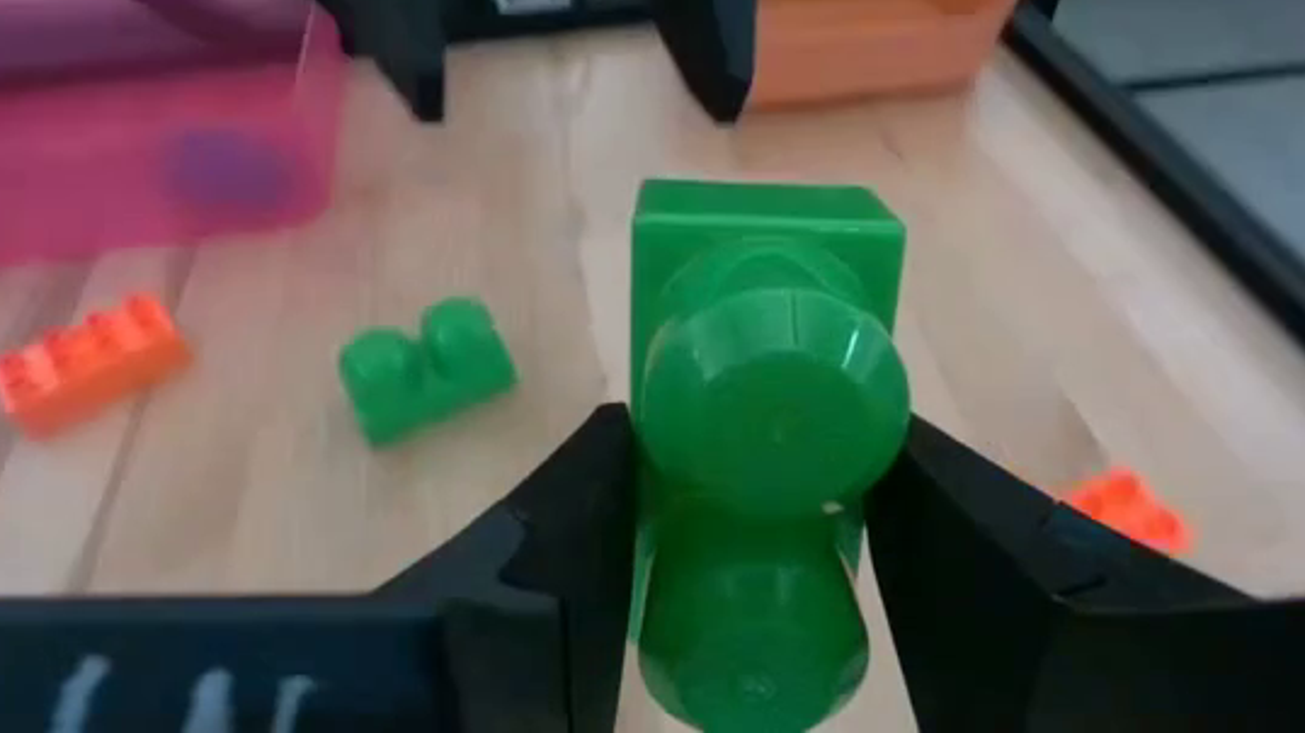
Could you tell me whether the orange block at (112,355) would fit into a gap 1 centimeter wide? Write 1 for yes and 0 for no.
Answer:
0
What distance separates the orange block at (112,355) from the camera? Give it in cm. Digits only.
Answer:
31.1
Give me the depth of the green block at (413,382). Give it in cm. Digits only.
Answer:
29.5
